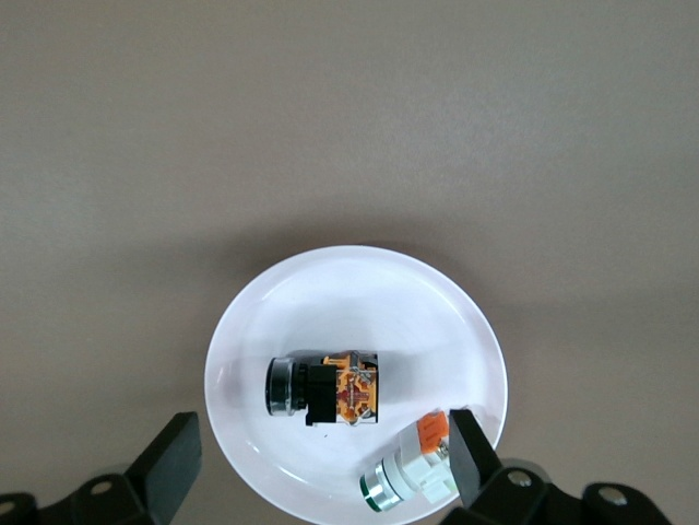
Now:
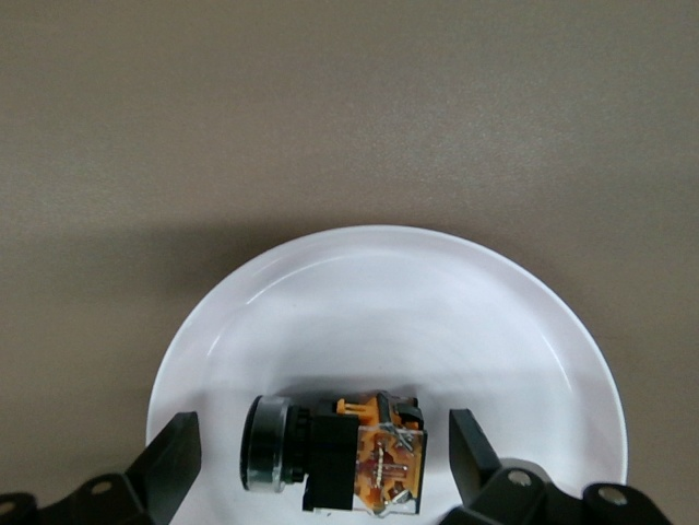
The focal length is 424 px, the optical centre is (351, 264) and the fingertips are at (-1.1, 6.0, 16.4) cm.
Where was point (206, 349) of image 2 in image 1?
[239, 328]
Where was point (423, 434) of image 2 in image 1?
[376, 372]
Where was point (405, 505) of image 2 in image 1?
[369, 418]
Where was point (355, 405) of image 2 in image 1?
[335, 359]
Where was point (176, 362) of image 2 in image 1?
[220, 339]
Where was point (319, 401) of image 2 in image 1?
[312, 358]
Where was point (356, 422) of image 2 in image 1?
[335, 368]
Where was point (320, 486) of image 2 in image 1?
[315, 408]
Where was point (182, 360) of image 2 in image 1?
[224, 337]
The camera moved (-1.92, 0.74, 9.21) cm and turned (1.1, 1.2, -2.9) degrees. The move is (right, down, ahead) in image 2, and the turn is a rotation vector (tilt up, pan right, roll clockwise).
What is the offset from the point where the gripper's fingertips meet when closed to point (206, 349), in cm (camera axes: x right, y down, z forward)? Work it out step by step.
Match in image 1: (239, 328)
Lens distortion: small
With the camera's turn undone = (239, 328) rotated by (-1.1, -1.2, 2.9) degrees = (226, 331)
Shift in x = 226 - 206 = 20 px
Pixels from centre = 226 - 351 = -125 px
Depth = (focal length * move right - pixels from centre * move ahead) / shift = (424 * (-1.92) - (-125) * 9.21) / 20 = (-814.08 - (-1151.25)) / 20 = 337.17 / 20 = 16.9 cm
Right of the camera = (x - centre x) * depth / focal length = (206 - 351) * 16.9 / 424 = -5.8 cm
Down from the camera = (y - centre y) * depth / focal length = (349 - 264) * 16.9 / 424 = 3.4 cm
From the fingertips = (right, down, depth) - fingertips = (-5.8, 3.4, 16.9) - (-1.1, 6.0, 16.4) = (-4.7, -2.6, 0.5) cm
Between the fingers? no
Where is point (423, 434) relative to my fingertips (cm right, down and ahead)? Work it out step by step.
Match in image 1: (376, 372)
Lens distortion: small
With the camera's turn undone = (376, 372) rotated by (-1.1, -1.2, 2.9) degrees = (361, 382)
Shift in x = 361 - 423 = -62 px
Pixels from centre = 361 - 351 = 10 px
Depth = (focal length * move right - pixels from centre * move ahead) / shift = (424 * (-1.92) - 10 * 9.21) / (-62) = (-814.08 - 92.1) / (-62) = -906.18 / (-62) = 14.6 cm
Right of the camera = (x - centre x) * depth / focal length = (423 - 351) * 14.6 / 424 = 2.5 cm
Down from the camera = (y - centre y) * depth / focal length = (434 - 264) * 14.6 / 424 = 5.9 cm
From the fingertips = (right, down, depth) - fingertips = (2.5, 5.9, 14.6) - (-1.1, 6.0, 16.4) = (3.6, -0.1, -1.8) cm
Between the fingers? maybe
